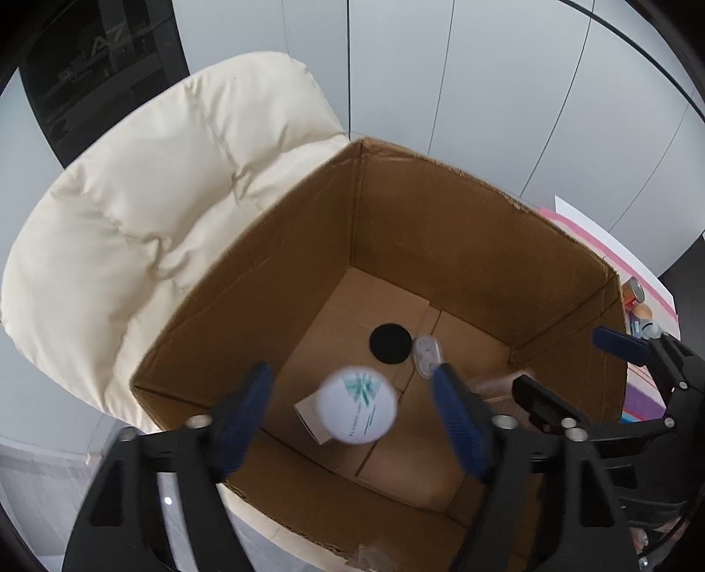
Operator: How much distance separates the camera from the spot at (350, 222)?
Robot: 12.5 inches from the camera.
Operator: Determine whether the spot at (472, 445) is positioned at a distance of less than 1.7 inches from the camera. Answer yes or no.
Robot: no
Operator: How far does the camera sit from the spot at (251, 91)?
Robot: I'd say 10.0 inches.
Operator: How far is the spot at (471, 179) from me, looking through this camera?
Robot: The depth is 8.1 inches.
